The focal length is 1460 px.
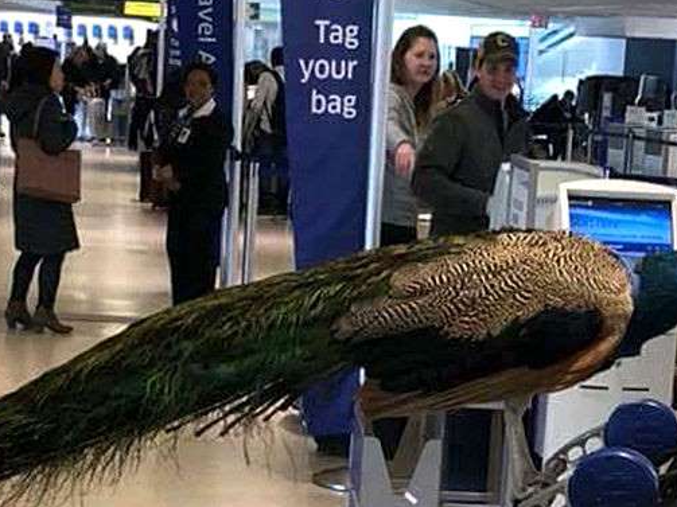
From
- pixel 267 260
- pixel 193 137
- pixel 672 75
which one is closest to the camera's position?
pixel 193 137

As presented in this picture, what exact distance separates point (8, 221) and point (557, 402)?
882cm

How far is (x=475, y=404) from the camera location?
2498 mm

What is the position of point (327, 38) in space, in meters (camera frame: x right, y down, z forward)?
(-0.04, -0.74, 4.96)

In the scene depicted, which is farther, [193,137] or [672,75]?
[672,75]

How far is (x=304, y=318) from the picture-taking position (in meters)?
2.43

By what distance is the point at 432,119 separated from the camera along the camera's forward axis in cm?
565

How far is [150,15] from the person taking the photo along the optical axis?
25.8 meters

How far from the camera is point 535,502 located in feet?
8.19

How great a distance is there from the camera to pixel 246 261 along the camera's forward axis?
27.4 ft

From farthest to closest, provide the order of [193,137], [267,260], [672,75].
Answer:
[672,75]
[267,260]
[193,137]

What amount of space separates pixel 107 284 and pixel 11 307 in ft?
5.75

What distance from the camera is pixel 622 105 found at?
78.6 ft

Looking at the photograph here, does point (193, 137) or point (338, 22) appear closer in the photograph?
point (338, 22)

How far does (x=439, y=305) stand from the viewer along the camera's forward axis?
7.60 feet

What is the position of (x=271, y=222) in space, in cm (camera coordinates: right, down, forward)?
(-64, -30, 1390)

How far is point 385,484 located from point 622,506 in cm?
287

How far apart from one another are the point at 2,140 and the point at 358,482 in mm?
18681

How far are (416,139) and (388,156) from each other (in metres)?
0.14

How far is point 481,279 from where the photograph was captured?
2336mm

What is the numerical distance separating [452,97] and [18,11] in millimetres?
33343

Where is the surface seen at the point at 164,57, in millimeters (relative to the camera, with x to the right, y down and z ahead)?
(-1732, -1962, 14574)

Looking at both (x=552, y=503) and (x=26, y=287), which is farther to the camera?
(x=26, y=287)
